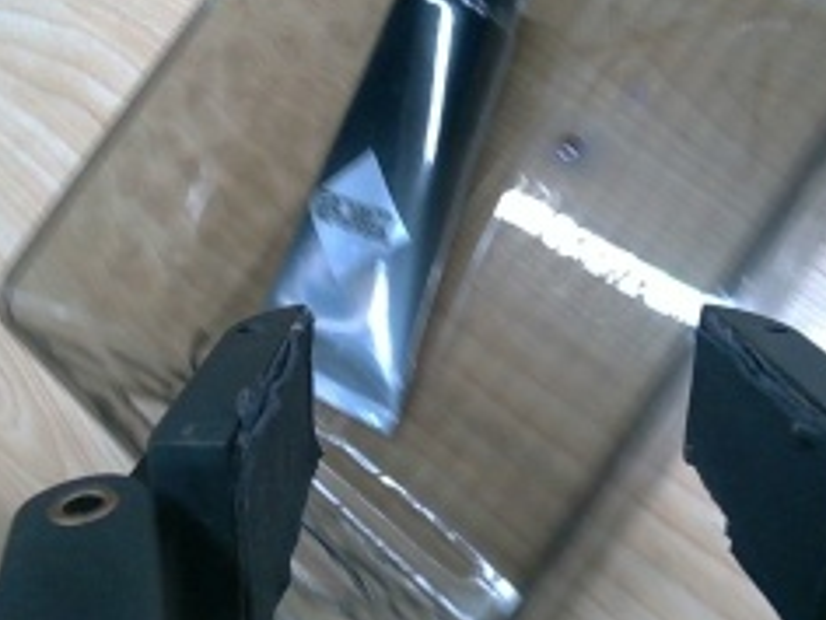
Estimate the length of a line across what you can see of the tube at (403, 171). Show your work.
True size ~ 4.1 cm
Opposite edges: (332, 150), (463, 189)
Size in pixels = sqrt((463 - 332)**2 + (189 - 150)**2) = 137 px
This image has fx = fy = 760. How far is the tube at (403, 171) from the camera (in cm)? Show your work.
Distance = focal length * true size / size in pixels = 760 * 4.1 / 137 = 22.7 cm
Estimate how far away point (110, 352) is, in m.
0.224
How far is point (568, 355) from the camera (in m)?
0.215
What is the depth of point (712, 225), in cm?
21.0
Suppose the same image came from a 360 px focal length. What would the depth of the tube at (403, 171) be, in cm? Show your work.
Distance = focal length * true size / size in pixels = 360 * 4.1 / 137 = 10.8 cm
